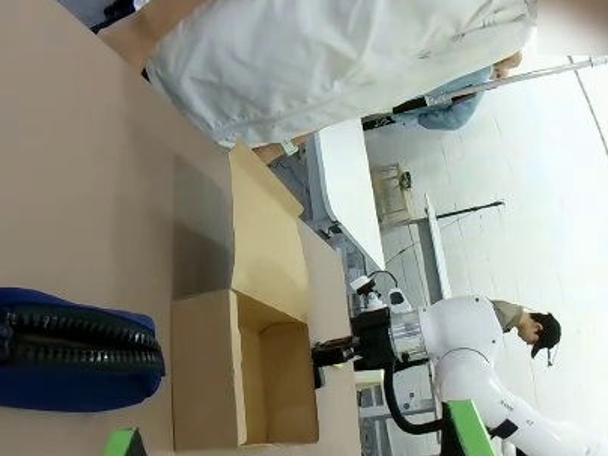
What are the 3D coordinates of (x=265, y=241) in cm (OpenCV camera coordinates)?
(-5.1, 1.8, 73.2)

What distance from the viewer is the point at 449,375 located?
809 millimetres

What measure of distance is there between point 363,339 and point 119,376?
52.5cm

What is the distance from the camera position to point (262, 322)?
2.609 ft

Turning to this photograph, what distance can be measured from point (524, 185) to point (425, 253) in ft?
3.476

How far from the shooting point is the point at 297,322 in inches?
32.16

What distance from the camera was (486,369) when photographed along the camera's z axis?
807 millimetres

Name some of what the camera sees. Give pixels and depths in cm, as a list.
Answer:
- pouch (42,349): 33.1 cm
- box (202,393): 58.4 cm

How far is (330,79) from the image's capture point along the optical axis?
779 millimetres

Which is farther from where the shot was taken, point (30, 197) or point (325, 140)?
point (325, 140)

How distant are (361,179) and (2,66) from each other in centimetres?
145.3

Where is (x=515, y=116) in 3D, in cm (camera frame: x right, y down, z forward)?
(183.5, -98.8, 445.0)

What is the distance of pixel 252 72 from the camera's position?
0.787 metres

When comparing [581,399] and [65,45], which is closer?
[65,45]

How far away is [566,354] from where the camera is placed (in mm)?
3729

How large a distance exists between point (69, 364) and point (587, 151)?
4579 mm

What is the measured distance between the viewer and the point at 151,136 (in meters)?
0.676

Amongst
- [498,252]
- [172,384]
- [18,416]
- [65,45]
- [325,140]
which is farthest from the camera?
[498,252]
